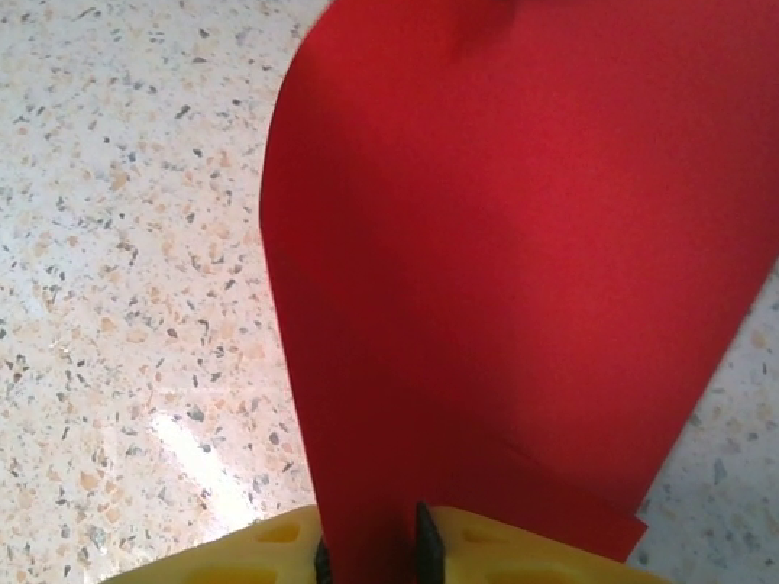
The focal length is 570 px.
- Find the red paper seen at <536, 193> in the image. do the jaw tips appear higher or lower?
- lower
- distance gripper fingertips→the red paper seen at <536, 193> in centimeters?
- 7.5cm
